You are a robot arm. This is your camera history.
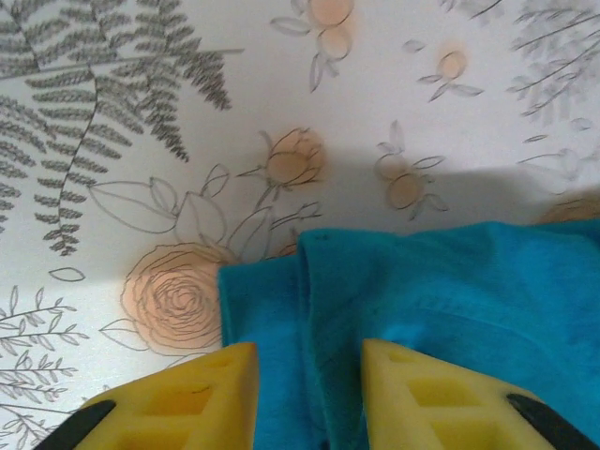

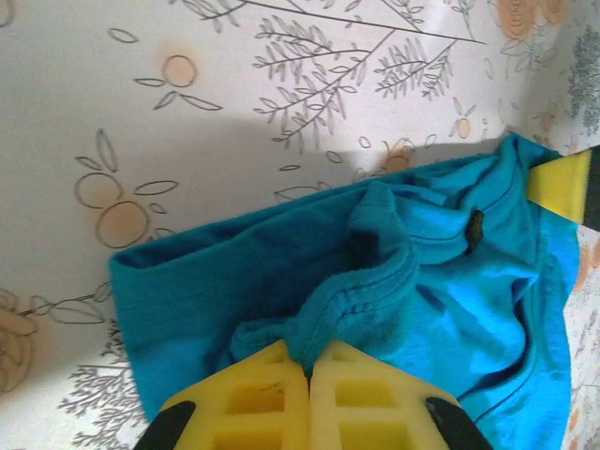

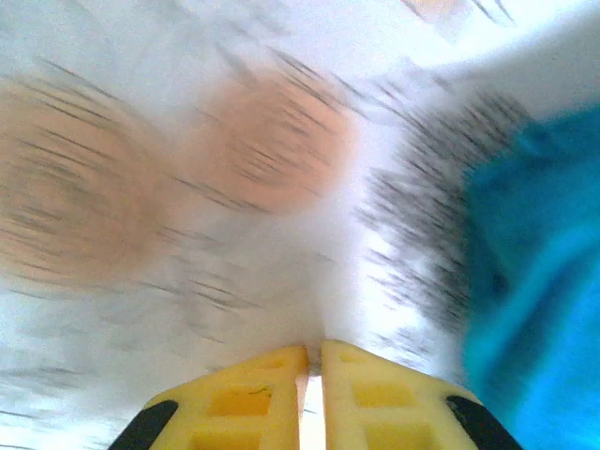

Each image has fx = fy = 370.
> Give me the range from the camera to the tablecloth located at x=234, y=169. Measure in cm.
7.2
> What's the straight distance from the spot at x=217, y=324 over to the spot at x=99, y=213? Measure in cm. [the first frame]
5.1
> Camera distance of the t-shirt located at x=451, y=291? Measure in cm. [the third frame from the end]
9.7
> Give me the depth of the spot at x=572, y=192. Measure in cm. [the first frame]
13.8
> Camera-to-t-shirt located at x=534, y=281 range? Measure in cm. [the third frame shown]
7.4
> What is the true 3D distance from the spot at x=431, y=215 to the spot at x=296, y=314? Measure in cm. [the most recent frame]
4.0
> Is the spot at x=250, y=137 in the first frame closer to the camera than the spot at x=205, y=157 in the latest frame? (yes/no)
No.
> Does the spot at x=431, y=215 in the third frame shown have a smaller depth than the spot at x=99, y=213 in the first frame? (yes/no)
Yes.
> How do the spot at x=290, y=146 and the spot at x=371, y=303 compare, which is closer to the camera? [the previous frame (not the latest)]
spot at x=371, y=303
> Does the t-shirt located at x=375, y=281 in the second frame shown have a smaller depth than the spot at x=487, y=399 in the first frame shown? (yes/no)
No.
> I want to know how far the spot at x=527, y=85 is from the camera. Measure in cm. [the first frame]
12.2
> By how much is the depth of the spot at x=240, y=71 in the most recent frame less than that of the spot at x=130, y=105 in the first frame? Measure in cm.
3.4
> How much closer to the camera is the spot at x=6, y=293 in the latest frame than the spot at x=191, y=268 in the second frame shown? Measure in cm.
2.7
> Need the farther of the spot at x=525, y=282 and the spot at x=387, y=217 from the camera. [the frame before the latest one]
spot at x=525, y=282
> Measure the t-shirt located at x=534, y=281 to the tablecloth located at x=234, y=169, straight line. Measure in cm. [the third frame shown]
6.5
